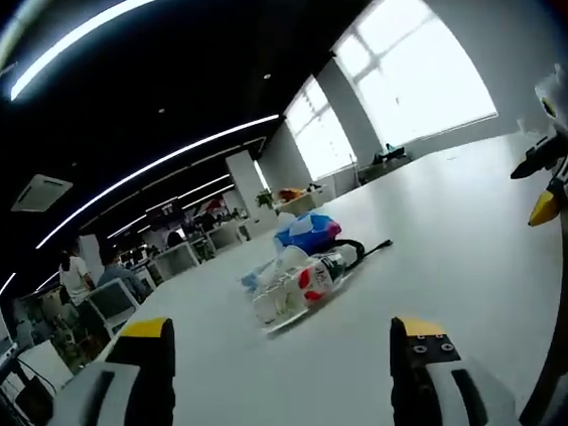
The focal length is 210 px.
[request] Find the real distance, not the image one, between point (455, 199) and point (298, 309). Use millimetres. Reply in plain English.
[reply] Point (455, 199) and point (298, 309) are 418 mm apart.
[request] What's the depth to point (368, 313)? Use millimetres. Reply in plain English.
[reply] The distance between the lens and point (368, 313) is 206 mm.
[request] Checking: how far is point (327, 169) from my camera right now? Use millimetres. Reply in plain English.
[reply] From where the picture was taken, point (327, 169) is about 4275 mm away.
